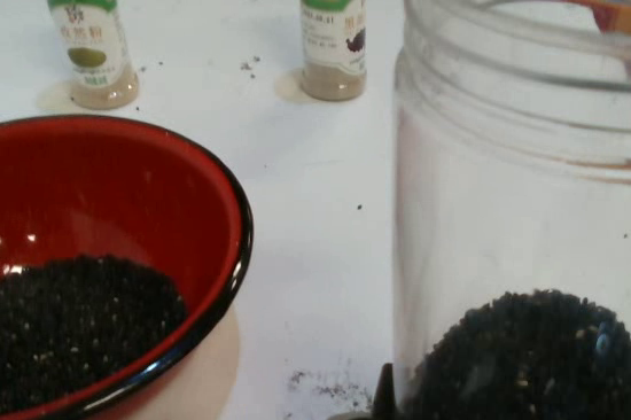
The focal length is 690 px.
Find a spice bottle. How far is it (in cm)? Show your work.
Pixel: (90, 28)
Edge pixels: (69, 57), (125, 42)
Size in the image = √((125 − 69)² + (57 − 42)²) = 58 px
True size ≈ 3.1 cm
Distance from the camera = focal length × true size / size in the image = 690 × 3.1 / 58 = 36.9 cm
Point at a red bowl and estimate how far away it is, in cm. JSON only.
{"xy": [95, 186], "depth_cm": 29.5}
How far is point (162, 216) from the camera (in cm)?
28.9
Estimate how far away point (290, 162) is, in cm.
37.1
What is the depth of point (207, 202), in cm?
26.7
